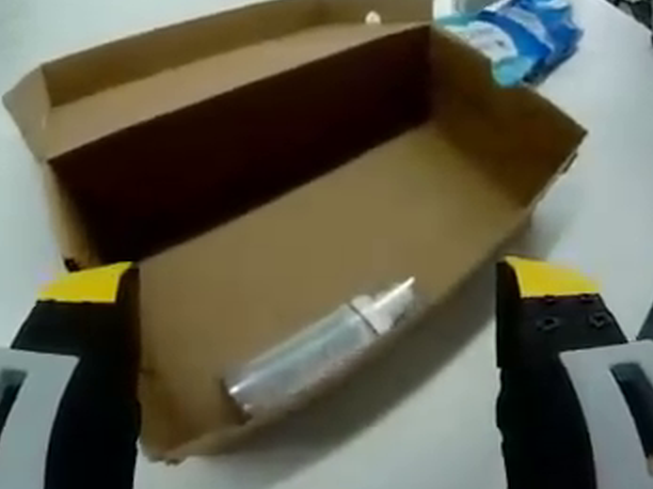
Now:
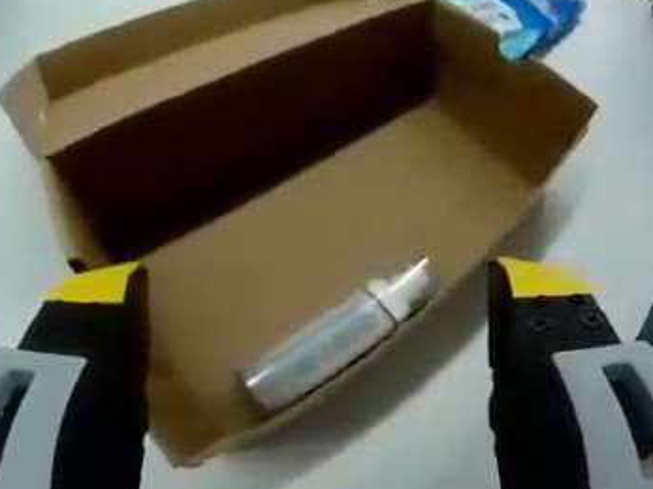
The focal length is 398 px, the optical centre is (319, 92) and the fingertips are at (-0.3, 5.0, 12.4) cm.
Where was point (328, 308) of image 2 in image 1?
[313, 320]
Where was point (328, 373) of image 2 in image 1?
[310, 383]
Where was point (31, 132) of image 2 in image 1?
[33, 136]
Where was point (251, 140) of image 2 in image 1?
[247, 155]
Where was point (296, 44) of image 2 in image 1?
[294, 64]
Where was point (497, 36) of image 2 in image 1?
[491, 63]
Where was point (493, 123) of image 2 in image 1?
[485, 147]
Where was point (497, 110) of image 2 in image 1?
[490, 134]
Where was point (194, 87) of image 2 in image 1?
[193, 102]
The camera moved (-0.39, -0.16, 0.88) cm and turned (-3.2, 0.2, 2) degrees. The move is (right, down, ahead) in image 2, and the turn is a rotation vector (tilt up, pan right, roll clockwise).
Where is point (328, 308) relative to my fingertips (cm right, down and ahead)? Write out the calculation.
Match in image 1: (313, 320)
Lens distortion: too large to triangulate
Depth by eye ≈ 20.2 cm
Right of the camera ≈ 0.5 cm
Down from the camera ≈ 12.2 cm
Offset = (right, down, depth) - fingertips = (0.5, 12.2, 20.2) - (-0.3, 5.0, 12.4) = (0.8, 7.2, 7.8) cm
Is that point where the fingertips would close? no
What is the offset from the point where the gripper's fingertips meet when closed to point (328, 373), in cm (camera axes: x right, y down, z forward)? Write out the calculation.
Match in image 1: (310, 383)
Lens distortion: too large to triangulate
Depth by eye ≈ 15.2 cm
Right of the camera ≈ 0.4 cm
Down from the camera ≈ 13.1 cm
Offset = (right, down, depth) - fingertips = (0.4, 13.1, 15.2) - (-0.3, 5.0, 12.4) = (0.7, 8.1, 2.8) cm
Is that point where the fingertips would close? no
